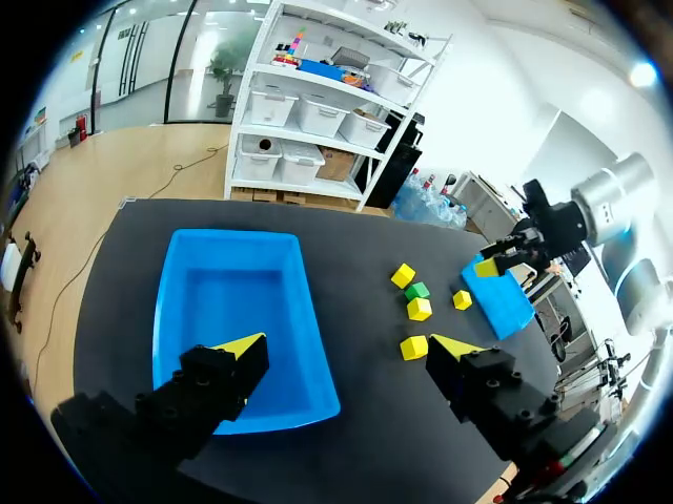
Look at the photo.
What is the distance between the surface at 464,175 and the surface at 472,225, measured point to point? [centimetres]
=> 72.9 centimetres
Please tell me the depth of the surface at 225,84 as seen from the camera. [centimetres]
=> 177.8 centimetres
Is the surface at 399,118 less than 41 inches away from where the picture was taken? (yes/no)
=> no
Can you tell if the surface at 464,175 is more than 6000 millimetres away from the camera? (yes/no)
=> no
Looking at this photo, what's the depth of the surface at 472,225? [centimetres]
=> 279.4 centimetres
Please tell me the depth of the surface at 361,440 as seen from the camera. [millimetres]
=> 204 millimetres
